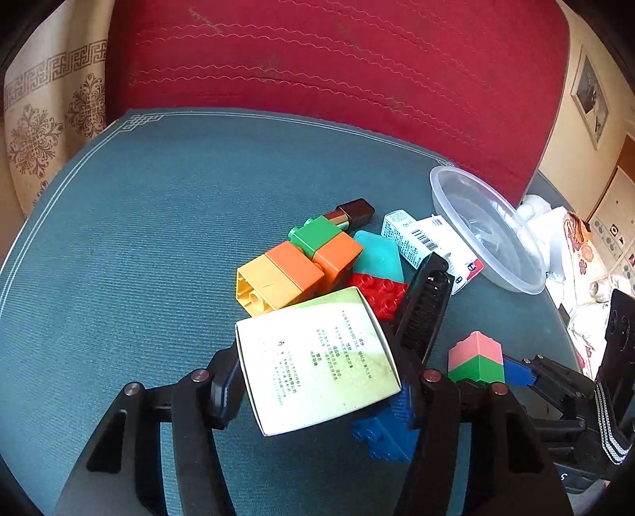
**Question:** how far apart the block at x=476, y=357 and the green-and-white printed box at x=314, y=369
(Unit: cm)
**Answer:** 11.8

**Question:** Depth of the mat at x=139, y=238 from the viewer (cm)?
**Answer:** 15.9

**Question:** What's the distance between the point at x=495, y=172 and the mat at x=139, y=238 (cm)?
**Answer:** 108.8

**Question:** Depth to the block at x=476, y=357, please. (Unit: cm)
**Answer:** 12.5

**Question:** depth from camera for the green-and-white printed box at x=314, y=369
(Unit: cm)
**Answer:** 8.1

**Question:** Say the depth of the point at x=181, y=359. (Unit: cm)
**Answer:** 11.8

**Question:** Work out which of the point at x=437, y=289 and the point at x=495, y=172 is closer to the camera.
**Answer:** point at x=437, y=289

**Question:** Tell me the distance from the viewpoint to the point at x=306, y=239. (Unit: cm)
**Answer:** 15.8

